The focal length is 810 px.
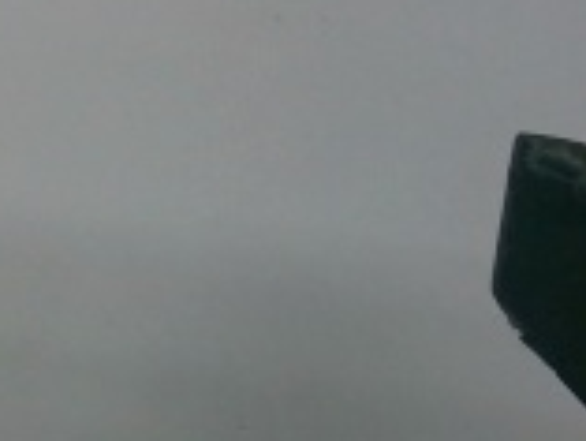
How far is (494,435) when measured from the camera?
6.48 inches

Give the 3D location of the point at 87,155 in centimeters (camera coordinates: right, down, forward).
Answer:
(-4.8, -1.5, 18.7)

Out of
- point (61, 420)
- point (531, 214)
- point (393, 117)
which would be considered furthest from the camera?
point (393, 117)

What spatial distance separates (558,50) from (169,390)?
0.133 m

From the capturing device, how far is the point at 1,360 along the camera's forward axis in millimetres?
158

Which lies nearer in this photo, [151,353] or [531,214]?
[531,214]

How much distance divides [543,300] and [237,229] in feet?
0.294

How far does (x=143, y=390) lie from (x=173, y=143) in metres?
0.060

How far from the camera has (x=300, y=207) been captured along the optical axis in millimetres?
186

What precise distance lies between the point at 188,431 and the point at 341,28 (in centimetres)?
11.4

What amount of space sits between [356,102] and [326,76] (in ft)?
0.035

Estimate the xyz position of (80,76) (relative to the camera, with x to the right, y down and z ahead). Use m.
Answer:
(-0.054, -0.036, 0.200)

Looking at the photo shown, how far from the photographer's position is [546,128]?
207 mm

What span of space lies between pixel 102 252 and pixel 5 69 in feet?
0.202

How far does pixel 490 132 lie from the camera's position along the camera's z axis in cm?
20.4

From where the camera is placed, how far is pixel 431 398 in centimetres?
16.7

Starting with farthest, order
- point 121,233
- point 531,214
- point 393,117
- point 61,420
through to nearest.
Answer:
1. point 393,117
2. point 121,233
3. point 61,420
4. point 531,214

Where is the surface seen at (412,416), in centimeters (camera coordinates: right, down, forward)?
(2.1, 3.6, 16.4)

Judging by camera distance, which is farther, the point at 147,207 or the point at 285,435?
the point at 147,207

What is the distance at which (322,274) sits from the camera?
0.583ft

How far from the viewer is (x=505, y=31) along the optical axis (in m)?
0.223

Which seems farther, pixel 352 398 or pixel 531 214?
pixel 352 398

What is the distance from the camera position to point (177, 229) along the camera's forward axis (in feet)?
0.588
